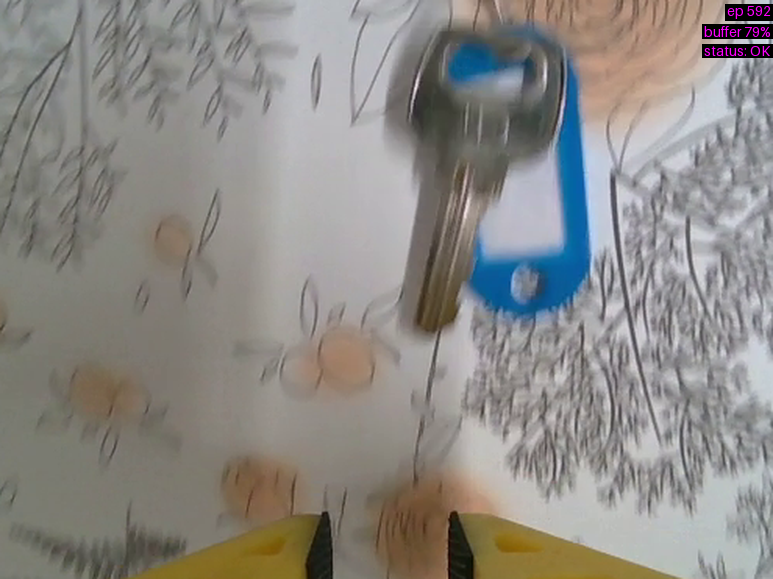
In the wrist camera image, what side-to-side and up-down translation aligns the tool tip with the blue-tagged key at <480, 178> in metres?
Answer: Right by 0.016 meters, up by 0.047 meters
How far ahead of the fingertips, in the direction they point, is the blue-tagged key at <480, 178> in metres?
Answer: 0.037 meters
